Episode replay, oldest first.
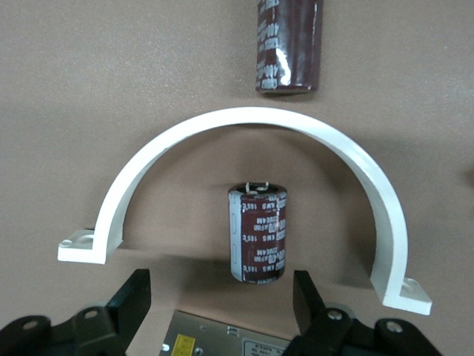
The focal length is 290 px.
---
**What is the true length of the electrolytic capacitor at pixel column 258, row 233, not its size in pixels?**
Approximately 5.2 centimeters.

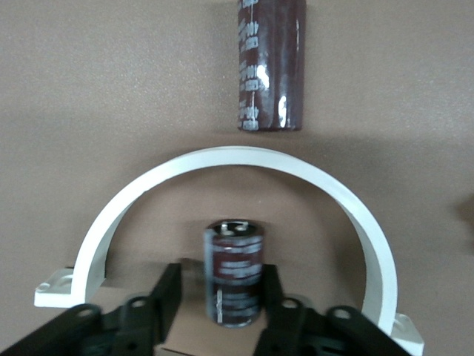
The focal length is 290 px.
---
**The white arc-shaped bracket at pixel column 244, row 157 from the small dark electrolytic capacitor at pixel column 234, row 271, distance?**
Approximately 5.2 centimeters.

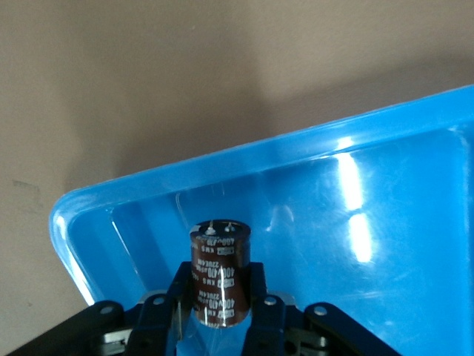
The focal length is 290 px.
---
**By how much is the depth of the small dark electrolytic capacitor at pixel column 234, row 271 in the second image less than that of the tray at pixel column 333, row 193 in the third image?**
3.2 centimeters.

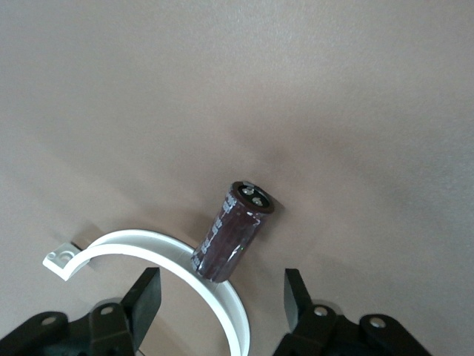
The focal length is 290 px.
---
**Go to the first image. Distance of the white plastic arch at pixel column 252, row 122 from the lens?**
Approximately 13.1 centimeters.

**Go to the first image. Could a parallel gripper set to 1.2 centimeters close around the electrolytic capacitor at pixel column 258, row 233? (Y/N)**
N.

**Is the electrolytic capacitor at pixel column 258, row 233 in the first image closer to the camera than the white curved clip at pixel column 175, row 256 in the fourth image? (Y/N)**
Y.

